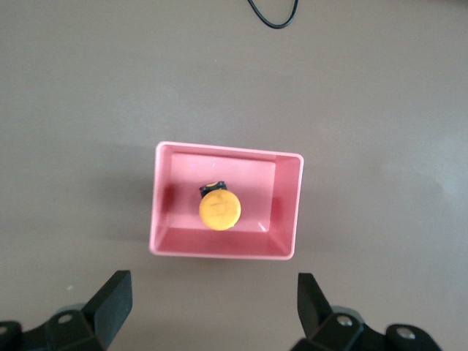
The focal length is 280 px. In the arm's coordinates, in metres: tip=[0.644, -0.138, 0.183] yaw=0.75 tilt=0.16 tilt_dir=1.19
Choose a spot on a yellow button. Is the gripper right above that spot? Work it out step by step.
Yellow button: pixel (220, 206)
Going straight down, the gripper lands at: (204, 218)
Gap right in the picture ≈ 0.012 m
Gap up in the picture ≈ 0.027 m
Picture right, in the arm's axes = (cos(yaw), sin(yaw)) = (cos(0.75), sin(0.75)) = (0.732, 0.682)
Picture up, in the arm's axes = (-sin(yaw), cos(yaw)) = (-0.682, 0.732)
Move = gap right × picture right + gap up × picture up = 0.012 × (0.732, 0.682) + 0.027 × (-0.682, 0.732) = (-0.010, 0.028) m
New position = tip + move = (0.644, -0.138) + (-0.010, 0.028) = (0.634, -0.110) m
Distance to move = √((-0.010)² + 0.028²) = 0.030 m
Lined up (within 0.02 m)? 0.030 ≥ 0.02, so no
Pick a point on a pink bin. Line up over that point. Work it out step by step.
Pink bin: pixel (264, 178)
Going straight down, the gripper lands at: (204, 218)
Gap right in the picture ≈ 0.074 m
Gap up in the picture ≈ 0.047 m
Picture right, in the arm's axes = (cos(yaw), sin(yaw)) = (cos(0.75), sin(0.75)) = (0.732, 0.682)
Picture up, in the arm's axes = (-sin(yaw), cos(yaw)) = (-0.682, 0.732)
Move = gap right × picture right + gap up × picture up = 0.074 × (0.732, 0.682) + 0.047 × (-0.682, 0.732) = (0.022, 0.085) m
New position = tip + move = (0.644, -0.138) + (0.022, 0.085) = (0.666, -0.053) m
Distance to move = √(0.022² + 0.085²) = 0.088 m
Lined up already (within 0.02 m)? 0.088 ≥ 0.02, so no
